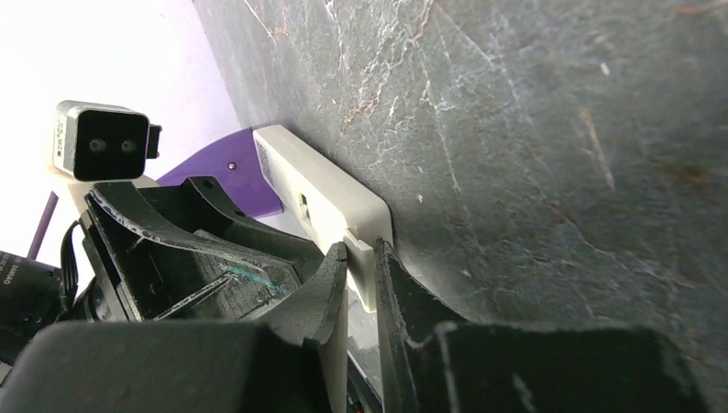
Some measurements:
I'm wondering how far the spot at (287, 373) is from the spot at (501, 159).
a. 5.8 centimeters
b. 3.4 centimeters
a.
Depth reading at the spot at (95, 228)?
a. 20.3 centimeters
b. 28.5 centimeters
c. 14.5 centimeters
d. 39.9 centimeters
a.
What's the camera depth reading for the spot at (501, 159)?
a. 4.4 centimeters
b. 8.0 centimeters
b.
